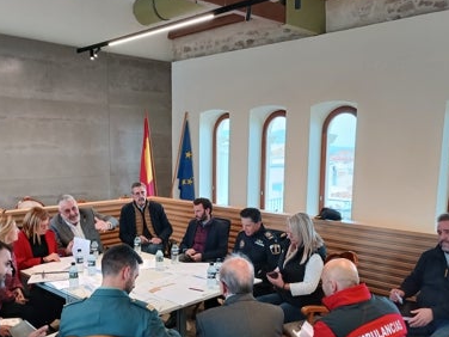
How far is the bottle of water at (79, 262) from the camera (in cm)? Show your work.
Endpoints: (78, 248), (80, 272)
True span ≈ 21.5 cm
Apparent span = √((80 - 78)² + (272 - 248)²) = 24 px
Focal length ≈ 390 px
Depth = focal length · true span / apparent span = 390 · 21.5 / 24 = 349.4 cm
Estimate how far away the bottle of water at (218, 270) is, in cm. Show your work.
Endpoints: (220, 258), (217, 279)
True span ≈ 17.7 cm
Apparent span = √((220 - 217)² + (279 - 258)²) = 21 px
Depth = focal length · true span / apparent span = 390 · 17.7 / 21 = 328.7 cm
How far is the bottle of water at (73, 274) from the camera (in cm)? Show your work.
Endpoints: (73, 261), (73, 288)
True span ≈ 20.7 cm
Apparent span = 288 - 261 = 27 px
Depth = focal length · true span / apparent span = 390 · 20.7 / 27 = 299.0 cm
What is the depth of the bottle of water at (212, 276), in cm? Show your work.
Endpoints: (213, 262), (210, 287)
True span ≈ 20.3 cm
Apparent span = √((213 - 210)² + (287 - 262)²) = 25 px
Depth = focal length · true span / apparent span = 390 · 20.3 / 25 = 316.7 cm
